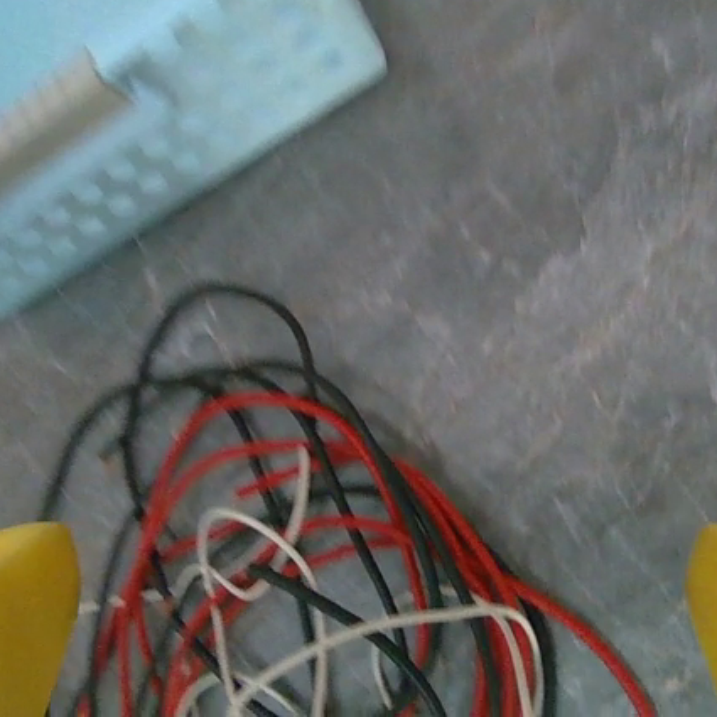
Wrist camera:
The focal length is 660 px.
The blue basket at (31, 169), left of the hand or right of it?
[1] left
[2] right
1

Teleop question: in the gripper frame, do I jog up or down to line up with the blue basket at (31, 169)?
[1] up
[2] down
1

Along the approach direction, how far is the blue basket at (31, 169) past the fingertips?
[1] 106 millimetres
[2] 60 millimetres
1

